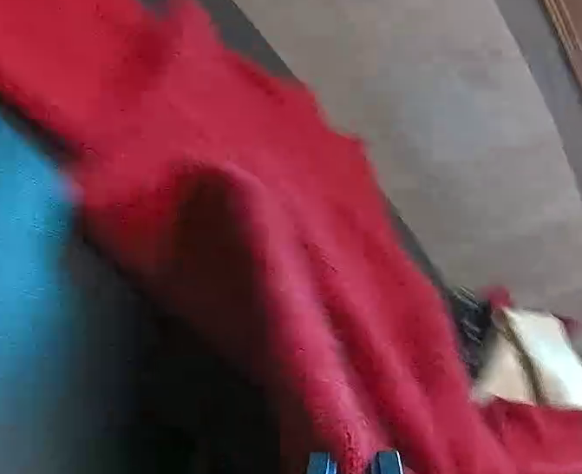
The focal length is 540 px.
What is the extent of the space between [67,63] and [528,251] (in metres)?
0.85

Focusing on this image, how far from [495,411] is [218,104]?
1.437 ft

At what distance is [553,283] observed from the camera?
93.4cm

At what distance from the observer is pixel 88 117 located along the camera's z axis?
0.815 feet

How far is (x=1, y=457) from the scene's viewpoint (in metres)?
0.14

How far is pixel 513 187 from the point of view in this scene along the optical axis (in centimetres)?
82.3

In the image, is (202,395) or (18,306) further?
(202,395)

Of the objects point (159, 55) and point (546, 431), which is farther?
point (546, 431)

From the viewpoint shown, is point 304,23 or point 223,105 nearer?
point 223,105

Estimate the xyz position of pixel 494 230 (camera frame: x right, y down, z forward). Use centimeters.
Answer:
(35.4, -1.8, 88.3)

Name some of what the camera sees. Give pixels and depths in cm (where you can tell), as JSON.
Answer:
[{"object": "red sweater", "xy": [225, 202]}, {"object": "cream garment", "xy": [546, 349], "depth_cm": 60.9}]

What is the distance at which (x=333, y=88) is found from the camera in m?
0.77

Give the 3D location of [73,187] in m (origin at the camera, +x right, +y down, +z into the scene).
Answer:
(-0.099, -0.025, 0.226)

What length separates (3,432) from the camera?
150 mm

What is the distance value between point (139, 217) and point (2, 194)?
0.06 metres

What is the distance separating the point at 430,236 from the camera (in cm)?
91.6

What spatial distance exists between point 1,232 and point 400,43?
646 millimetres

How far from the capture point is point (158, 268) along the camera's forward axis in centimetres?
22.4
